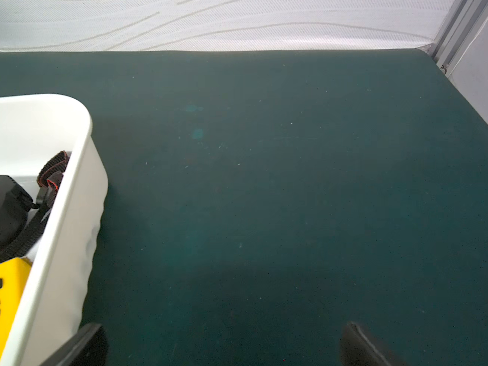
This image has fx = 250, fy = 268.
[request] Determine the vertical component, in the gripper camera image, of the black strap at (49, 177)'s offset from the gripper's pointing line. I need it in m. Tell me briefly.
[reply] Estimate: 0.010 meters up.
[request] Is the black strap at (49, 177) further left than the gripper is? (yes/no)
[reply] yes
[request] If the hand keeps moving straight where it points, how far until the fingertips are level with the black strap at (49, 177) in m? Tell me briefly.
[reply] 0.128 meters from the fingertips.
